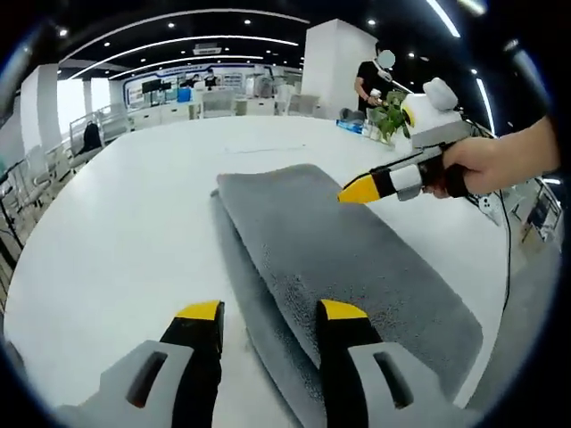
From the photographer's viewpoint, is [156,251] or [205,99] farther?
[205,99]

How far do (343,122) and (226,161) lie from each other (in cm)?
79.8

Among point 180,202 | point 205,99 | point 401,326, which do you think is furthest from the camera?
point 205,99

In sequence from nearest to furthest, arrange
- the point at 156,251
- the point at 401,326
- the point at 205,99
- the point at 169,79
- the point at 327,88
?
the point at 401,326 < the point at 156,251 < the point at 205,99 < the point at 327,88 < the point at 169,79

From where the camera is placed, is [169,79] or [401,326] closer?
[401,326]

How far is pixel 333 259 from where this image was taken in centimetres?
15.5

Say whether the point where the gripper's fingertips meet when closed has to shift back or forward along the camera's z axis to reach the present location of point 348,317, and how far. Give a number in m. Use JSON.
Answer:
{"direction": "back", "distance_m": 0.039}

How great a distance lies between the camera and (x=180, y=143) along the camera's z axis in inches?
18.25

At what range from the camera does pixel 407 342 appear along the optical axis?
0.311 feet

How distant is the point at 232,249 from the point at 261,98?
282.7 centimetres

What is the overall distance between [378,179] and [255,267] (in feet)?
0.51

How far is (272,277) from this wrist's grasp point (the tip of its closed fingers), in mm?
13

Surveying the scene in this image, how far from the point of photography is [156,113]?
1.84 metres

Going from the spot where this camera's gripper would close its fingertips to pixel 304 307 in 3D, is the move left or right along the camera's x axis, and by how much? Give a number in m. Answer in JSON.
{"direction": "right", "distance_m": 0.021}

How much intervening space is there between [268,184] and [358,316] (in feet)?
0.62

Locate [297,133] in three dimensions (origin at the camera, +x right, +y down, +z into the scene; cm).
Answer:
(6.8, -29.0, 61.2)

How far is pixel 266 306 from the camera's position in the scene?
13.0cm

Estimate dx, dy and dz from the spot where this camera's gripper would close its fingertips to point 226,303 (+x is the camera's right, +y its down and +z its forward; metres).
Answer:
(-0.038, 0.018, 0.010)

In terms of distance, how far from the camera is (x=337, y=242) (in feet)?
0.56

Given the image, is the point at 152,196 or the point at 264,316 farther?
the point at 152,196

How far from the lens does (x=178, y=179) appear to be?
0.29 meters

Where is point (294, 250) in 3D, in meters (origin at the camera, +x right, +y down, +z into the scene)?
(0.014, 0.028, 0.157)

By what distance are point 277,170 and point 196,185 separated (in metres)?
0.13

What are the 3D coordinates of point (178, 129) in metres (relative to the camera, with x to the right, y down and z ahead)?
(-0.389, -0.341, 0.613)

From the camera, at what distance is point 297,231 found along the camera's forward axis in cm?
17.5

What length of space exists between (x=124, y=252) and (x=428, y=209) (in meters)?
0.49

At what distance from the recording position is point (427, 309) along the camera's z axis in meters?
0.12
